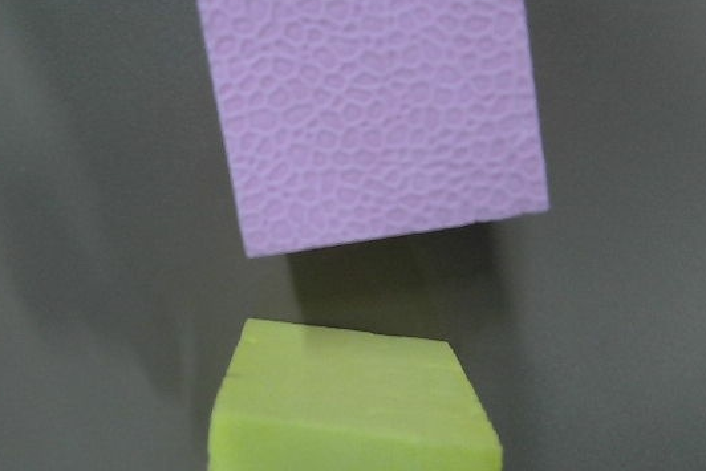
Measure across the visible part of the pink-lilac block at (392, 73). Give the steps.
Actual size ~ 6.1 cm
Opposite edges: (216, 103), (529, 51)
Apparent size = sqrt((529 - 216)**2 + (103 - 51)**2) = 317 px
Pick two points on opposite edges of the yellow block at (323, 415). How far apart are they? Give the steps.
Actual size ~ 6.3 cm
Opposite edges: (211, 415), (487, 415)
Apparent size = 487 - 211 = 276 px
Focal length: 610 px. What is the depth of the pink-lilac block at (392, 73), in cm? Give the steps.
Depth = focal length * actual size / apparent size = 610 * 6.1 / 317 = 11.7 cm
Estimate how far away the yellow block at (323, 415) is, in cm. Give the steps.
Depth = focal length * actual size / apparent size = 610 * 6.3 / 276 = 13.9 cm
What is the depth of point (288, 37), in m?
0.12
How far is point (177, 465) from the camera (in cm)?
20.0
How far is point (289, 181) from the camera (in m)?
0.12
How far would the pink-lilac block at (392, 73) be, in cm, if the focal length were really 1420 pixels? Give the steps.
Depth = focal length * actual size / apparent size = 1420 * 6.1 / 317 = 27.3 cm
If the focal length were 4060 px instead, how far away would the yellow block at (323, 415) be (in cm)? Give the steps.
Depth = focal length * actual size / apparent size = 4060 * 6.3 / 276 = 92.7 cm
